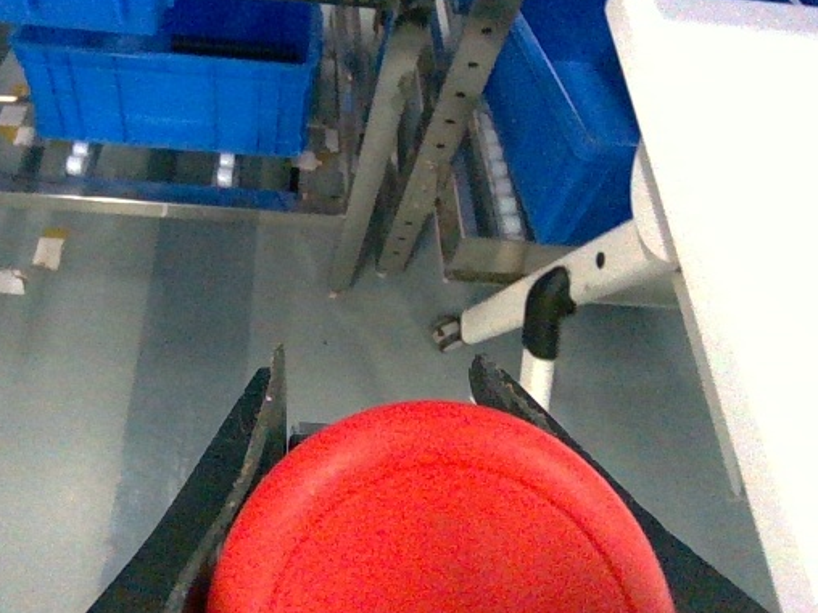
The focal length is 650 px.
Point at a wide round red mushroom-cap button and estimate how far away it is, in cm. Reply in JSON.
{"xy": [440, 515], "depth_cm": 6.2}
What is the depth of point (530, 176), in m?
0.87
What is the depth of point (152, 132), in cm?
99.8
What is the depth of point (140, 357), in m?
1.10
